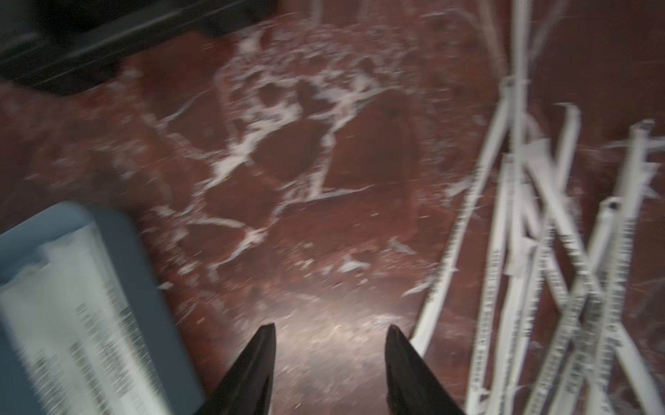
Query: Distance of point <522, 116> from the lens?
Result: 7.4 in
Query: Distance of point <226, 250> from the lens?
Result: 8.7 in
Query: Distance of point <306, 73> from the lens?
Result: 8.2 in
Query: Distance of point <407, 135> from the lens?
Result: 7.9 in
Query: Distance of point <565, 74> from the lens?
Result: 7.3 in
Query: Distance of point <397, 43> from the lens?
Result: 7.9 in
